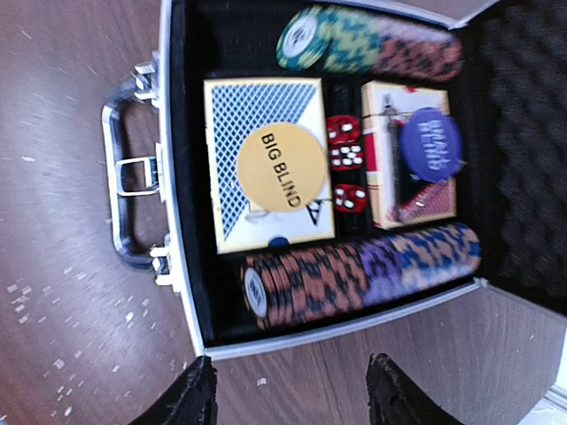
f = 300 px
Operator: Looking down the gripper's axis, how far ahead of the tips is the yellow disc at (280, 161)?
(a) 4.6cm
(b) 8.6cm
Robot: b
Operator: Calculate the end-effector-frame translation, excluding approach, that aligns the gripper with the yellow disc at (280, 161).
(a) left by 0.6cm, down by 4.9cm
(b) left by 0.6cm, up by 4.9cm
Robot: b
